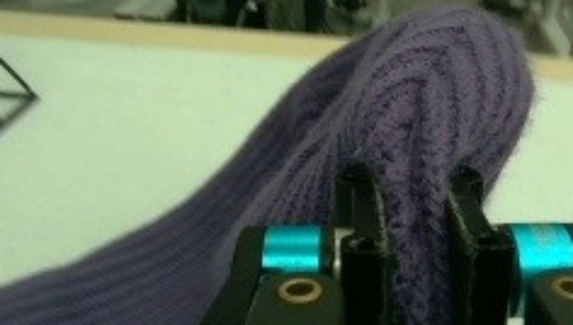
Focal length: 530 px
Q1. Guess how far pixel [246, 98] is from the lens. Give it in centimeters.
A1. 37 centimeters

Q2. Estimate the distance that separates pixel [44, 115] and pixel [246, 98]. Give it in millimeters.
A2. 131 millimeters

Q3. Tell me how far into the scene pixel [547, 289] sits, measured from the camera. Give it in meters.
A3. 0.07 meters

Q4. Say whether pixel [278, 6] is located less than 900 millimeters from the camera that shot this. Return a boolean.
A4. false

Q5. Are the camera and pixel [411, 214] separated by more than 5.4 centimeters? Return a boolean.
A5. true

